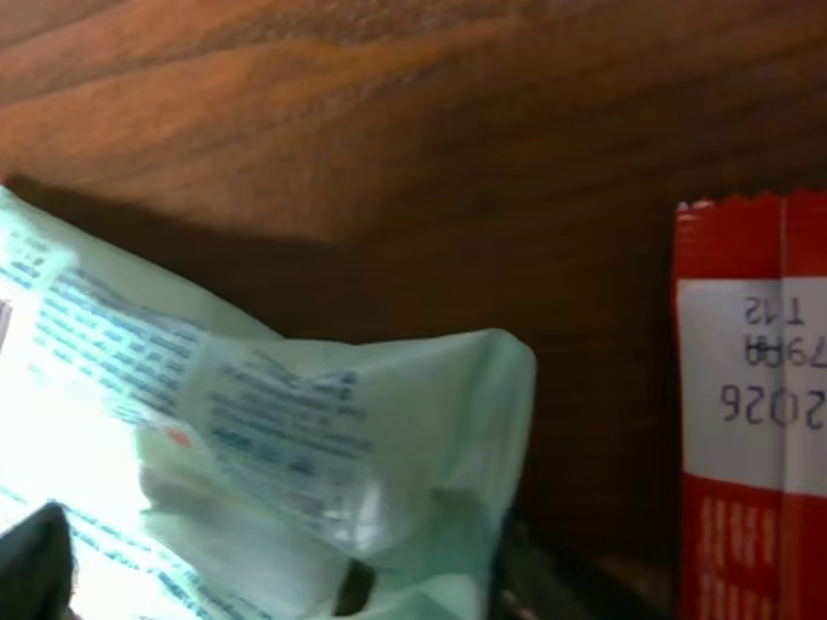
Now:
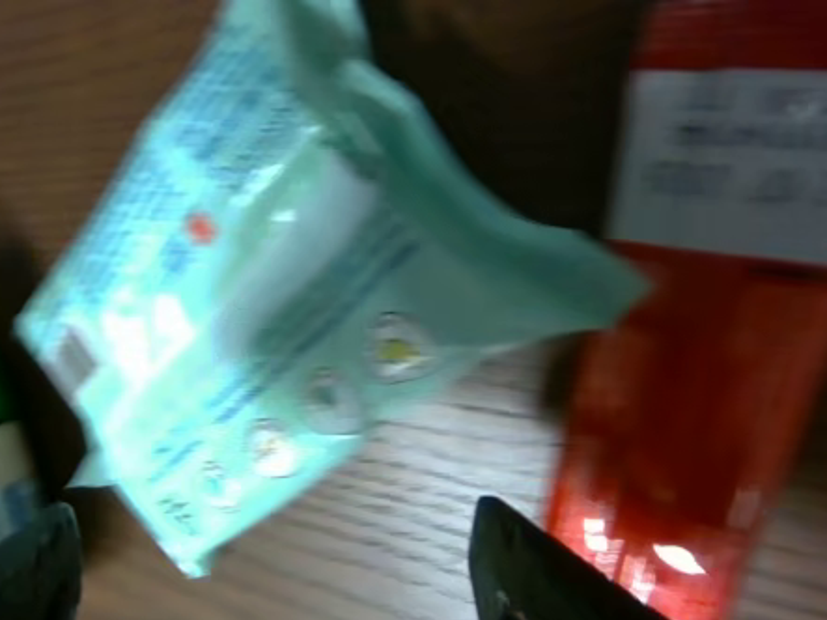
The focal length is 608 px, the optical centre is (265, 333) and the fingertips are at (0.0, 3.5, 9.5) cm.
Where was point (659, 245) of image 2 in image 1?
[761, 487]
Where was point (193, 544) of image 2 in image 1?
out of view
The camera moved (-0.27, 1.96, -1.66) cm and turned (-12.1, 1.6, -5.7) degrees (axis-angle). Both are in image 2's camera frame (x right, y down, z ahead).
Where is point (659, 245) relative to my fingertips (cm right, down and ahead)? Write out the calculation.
In image 1: (761, 487)
Lens distortion: small
Corrected for the turn = (761, 487) rotated by (12.1, -1.6, 5.7) degrees = (705, 398)
Parallax in y = 398 - 245 = 153 px
Pixels from centre = 398 - 333 = 65 px
Depth = (focal length · move down - pixels from centre · move ahead) / parallax = (608 · 1.96 - 65 · (-1.66)) / 153 = (1191.68 - (-107.9)) / 153 = 1299.58 / 153 = 8.5 cm
Right of the camera = (x - centre x) · depth / focal length = (659 - 265) · 8.5 / 608 = 5.5 cm
Down from the camera = (y - centre y) · depth / focal length = (245 - 333) · 8.5 / 608 = -1.2 cm
Offset = (right, down, depth) - fingertips = (5.5, -1.2, 8.5) - (0.0, 3.5, 9.5) = (5.5, -4.7, -1.0) cm
If I closed now, would that point be between the fingertips? no
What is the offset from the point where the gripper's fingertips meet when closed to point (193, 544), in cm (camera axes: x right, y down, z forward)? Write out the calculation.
In image 1: out of view, so can't triangulate
Depth by eye ≈ 13.7 cm
Right of the camera = (x - centre x) · depth / focal length = (193 - 265) · 13.7 / 608 = -1.6 cm
Down from the camera = (y - centre y) · depth / focal length = (544 - 333) · 13.7 / 608 = 4.8 cm
Offset = (right, down, depth) - fingertips = (-1.6, 4.8, 13.7) - (0.0, 3.5, 9.5) = (-1.6, 1.3, 4.2) cm
If I closed now, would that point be between the fingertips? no
